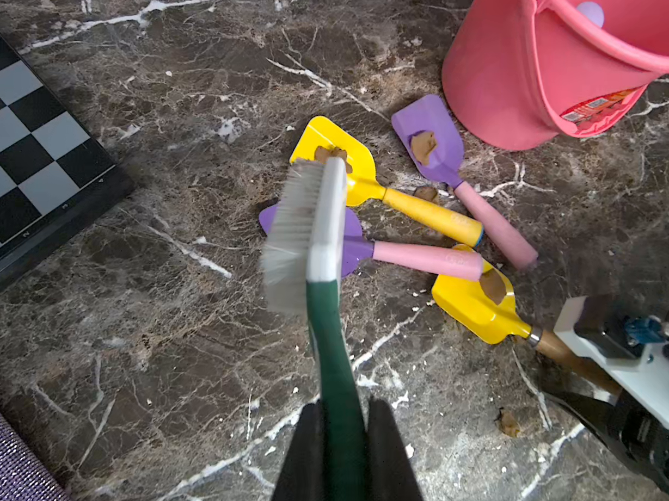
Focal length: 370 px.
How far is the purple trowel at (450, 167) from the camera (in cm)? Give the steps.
True span ≈ 18.3 cm
Edges: (411, 104), (506, 258)
Span in pixels = √((506 − 411)² + (258 − 104)²) = 181 px
Depth = focal length × true span / span in pixels = 370 × 18.3 / 181 = 37.4 cm
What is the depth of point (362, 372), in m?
0.327
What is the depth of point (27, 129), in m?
0.306
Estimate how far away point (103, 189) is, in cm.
30.4
